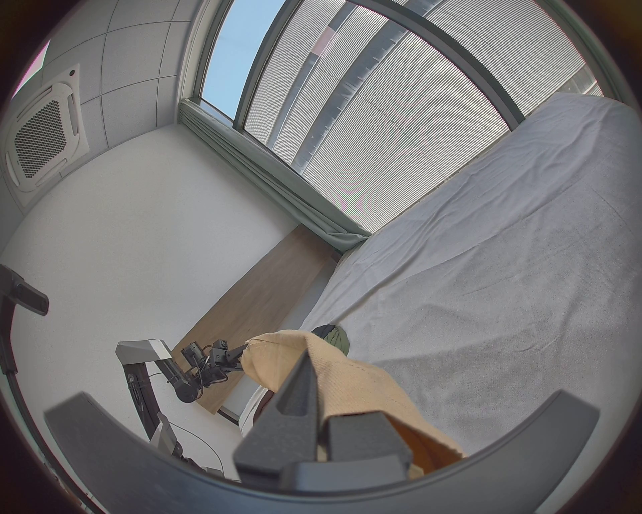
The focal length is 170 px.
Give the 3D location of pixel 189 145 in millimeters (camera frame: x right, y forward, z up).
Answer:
(-1369, 1330, 1157)

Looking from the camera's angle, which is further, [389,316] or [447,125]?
[447,125]

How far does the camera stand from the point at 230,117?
138.1 cm

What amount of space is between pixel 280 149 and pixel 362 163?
0.714m

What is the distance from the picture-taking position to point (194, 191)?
1.183 meters

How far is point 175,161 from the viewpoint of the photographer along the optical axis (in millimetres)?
1178

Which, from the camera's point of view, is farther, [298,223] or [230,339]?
[298,223]

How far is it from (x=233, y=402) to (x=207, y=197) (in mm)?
1464

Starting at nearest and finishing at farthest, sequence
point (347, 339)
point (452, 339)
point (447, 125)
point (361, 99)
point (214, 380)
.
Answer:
point (452, 339) < point (214, 380) < point (347, 339) < point (447, 125) < point (361, 99)

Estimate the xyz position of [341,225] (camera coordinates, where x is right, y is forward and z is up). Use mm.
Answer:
(168, 1362, 248)

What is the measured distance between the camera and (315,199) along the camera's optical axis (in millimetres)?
1311

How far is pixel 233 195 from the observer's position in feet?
4.509

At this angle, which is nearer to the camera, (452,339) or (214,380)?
(452,339)

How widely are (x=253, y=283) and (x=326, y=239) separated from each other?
66.9cm

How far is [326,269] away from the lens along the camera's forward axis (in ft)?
4.755

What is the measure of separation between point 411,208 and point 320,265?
0.807m

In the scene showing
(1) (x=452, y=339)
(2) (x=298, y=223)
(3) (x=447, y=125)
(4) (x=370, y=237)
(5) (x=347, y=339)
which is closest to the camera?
(1) (x=452, y=339)

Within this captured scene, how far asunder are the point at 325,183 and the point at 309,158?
23.6cm

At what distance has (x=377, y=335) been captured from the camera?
1.510 feet

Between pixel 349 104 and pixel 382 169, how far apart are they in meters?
0.482

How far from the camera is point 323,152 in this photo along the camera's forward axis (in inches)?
45.22

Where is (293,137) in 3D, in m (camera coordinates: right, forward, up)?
(-0.211, 1.178, 0.932)

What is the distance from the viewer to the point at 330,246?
1567 millimetres
